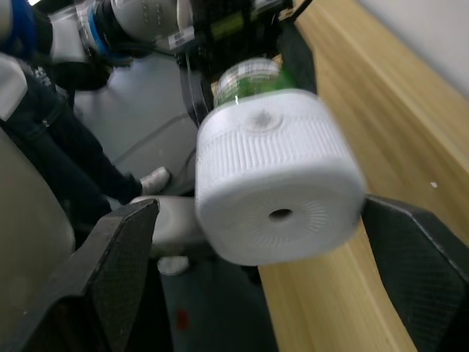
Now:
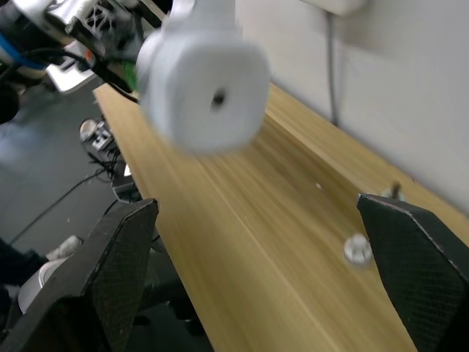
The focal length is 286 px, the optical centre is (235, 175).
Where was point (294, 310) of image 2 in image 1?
[368, 318]
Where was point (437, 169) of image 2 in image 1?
out of view
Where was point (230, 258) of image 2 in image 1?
hidden
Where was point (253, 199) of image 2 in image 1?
hidden
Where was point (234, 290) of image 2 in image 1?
[306, 274]
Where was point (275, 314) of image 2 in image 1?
[345, 314]
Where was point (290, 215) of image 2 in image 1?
hidden
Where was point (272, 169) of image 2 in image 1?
[377, 152]
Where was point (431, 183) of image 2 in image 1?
out of view
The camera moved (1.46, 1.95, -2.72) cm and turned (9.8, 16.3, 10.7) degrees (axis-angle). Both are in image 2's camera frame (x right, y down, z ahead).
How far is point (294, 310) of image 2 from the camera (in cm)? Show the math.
Same point in image 1: (368, 318)
Lens distortion: small
With the camera's turn undone = (368, 318) rotated by (-9.8, -16.3, -10.7) degrees = (314, 346)
Parallax in y = 346 − 310 = 36 px
Pixels from centre = 346 − 175 = 171 px
Depth = (focal length × move down − pixels from centre × move ahead) ÷ parallax = (286 × 1.95 − 171 × (-2.72)) ÷ 36 = (557.7 − (-465.12)) ÷ 36 = 1022.82 ÷ 36 = 28.4 cm
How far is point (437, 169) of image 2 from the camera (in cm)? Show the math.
Same point in image 1: out of view, so can't triangulate
Estimated depth ≈ 31.0 cm
